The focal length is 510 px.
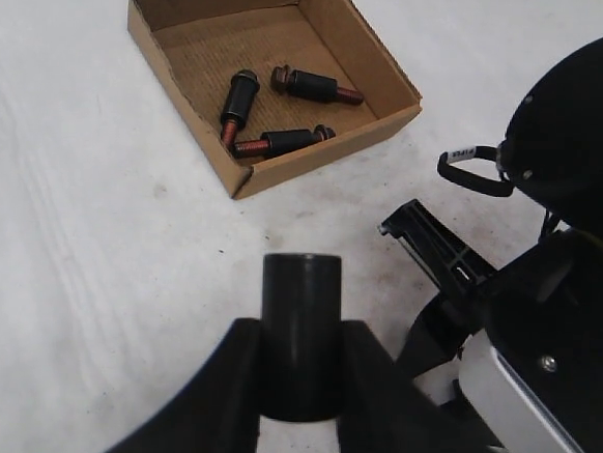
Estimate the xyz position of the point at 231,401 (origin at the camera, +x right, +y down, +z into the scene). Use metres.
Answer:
(-0.011, 0.028, 0.082)

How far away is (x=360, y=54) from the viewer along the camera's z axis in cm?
39.5

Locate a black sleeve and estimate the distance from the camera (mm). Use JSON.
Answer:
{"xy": [302, 288], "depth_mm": 105}

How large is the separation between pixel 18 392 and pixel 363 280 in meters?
0.200

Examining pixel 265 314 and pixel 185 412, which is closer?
pixel 185 412

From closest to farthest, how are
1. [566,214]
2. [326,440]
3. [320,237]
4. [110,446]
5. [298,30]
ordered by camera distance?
[566,214] < [110,446] < [326,440] < [320,237] < [298,30]

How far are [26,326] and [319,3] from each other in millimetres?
313

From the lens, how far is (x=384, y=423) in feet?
0.252

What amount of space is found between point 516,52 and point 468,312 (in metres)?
0.382

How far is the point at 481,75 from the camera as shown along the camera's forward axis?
0.478 meters

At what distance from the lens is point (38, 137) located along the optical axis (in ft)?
0.975

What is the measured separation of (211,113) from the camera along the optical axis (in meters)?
0.346

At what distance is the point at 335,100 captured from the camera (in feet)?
1.281

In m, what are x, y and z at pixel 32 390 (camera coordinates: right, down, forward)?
(-0.125, 0.076, 0.241)

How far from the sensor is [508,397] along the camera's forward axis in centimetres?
15.1

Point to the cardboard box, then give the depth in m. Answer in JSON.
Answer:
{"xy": [322, 150], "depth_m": 0.324}

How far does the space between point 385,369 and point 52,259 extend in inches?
9.03

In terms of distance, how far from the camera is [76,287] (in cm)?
26.8

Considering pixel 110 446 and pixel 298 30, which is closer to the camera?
pixel 110 446
